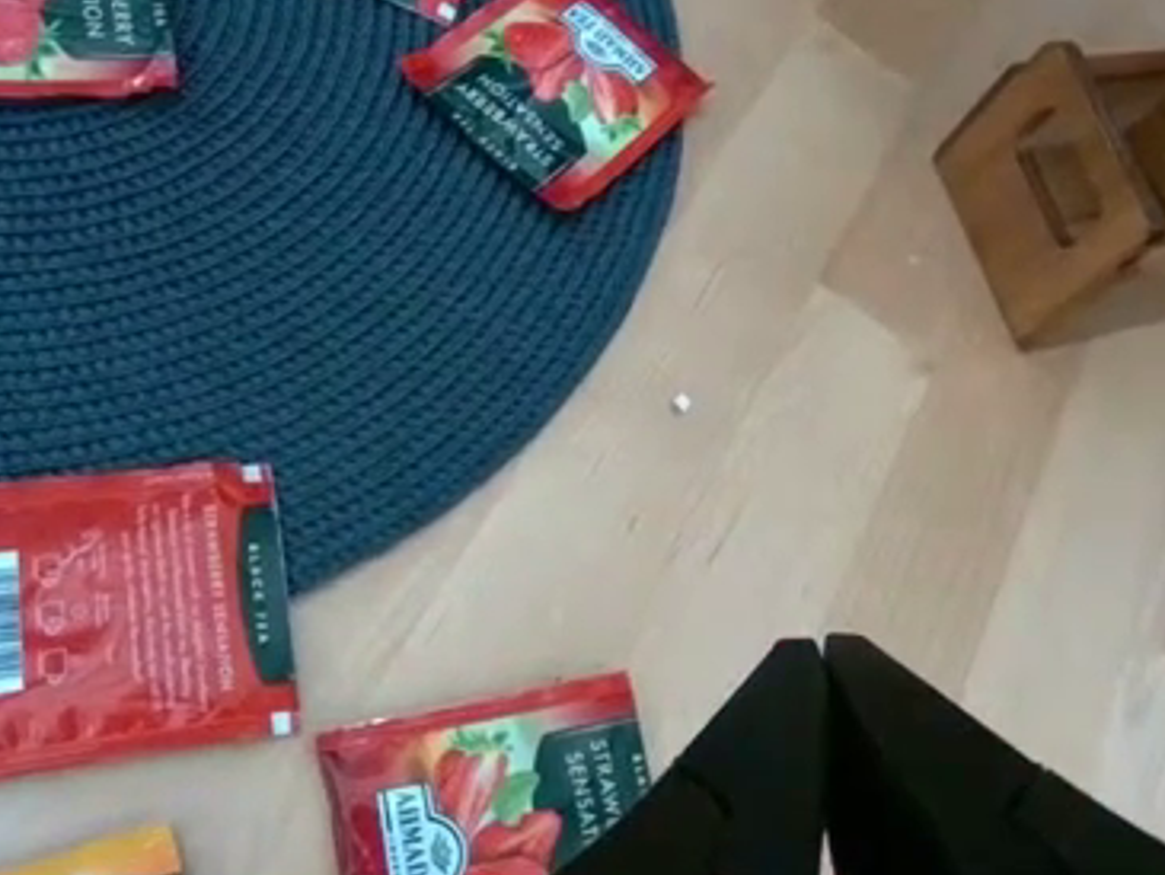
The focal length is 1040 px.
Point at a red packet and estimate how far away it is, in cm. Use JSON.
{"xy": [486, 790], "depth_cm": 24.4}
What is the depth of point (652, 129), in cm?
31.8
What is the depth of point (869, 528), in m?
0.30
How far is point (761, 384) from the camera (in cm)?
30.9
